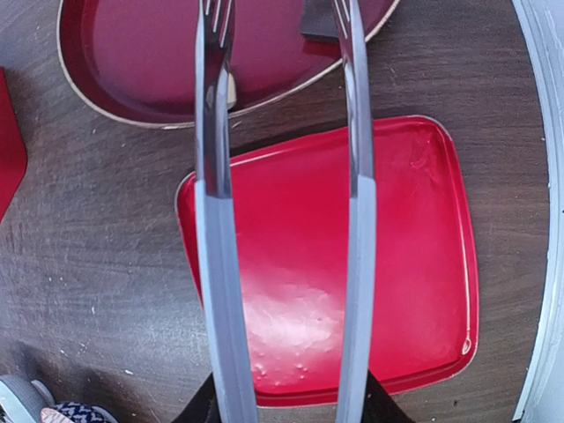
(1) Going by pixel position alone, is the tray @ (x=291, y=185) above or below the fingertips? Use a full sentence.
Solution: In the photo, the tray @ (x=291, y=185) is above the fingertips.
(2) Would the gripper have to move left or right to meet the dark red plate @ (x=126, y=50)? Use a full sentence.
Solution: Measured against the claw, the dark red plate @ (x=126, y=50) lies left.
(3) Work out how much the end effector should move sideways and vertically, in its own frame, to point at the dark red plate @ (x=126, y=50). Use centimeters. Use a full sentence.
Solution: Move the gripper 13.3 centimeters to the left and 12.7 centimeters up.
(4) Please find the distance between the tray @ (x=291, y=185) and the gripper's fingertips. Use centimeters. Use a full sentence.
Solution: The gap between the jaw tips and the tray @ (x=291, y=185) is about 11.9 centimeters.
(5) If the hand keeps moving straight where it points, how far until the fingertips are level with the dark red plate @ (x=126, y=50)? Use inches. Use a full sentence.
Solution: The forward offset of the dark red plate @ (x=126, y=50) from the gripper's fingertips along the tool axis is 6.6 inches.
